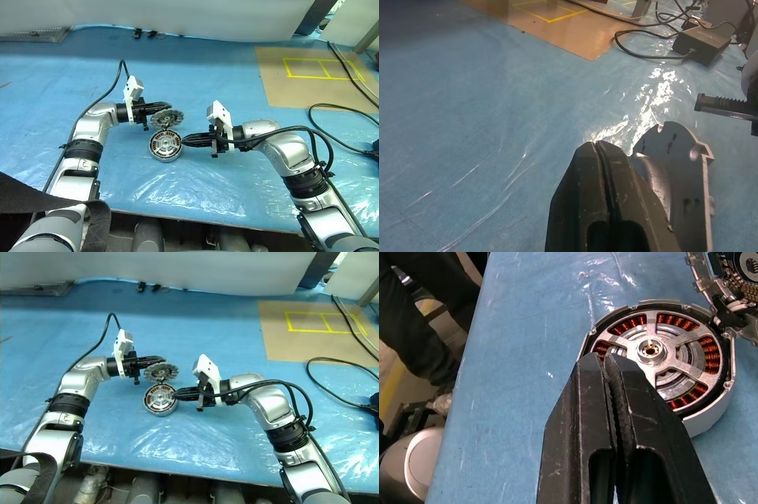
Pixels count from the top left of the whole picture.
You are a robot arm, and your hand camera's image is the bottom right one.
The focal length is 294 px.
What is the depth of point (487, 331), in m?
0.30
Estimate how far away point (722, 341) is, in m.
0.17
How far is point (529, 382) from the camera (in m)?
0.23
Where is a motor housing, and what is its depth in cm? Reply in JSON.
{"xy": [703, 420], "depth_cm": 15.3}
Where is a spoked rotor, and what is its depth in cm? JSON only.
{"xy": [650, 351], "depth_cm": 18.2}
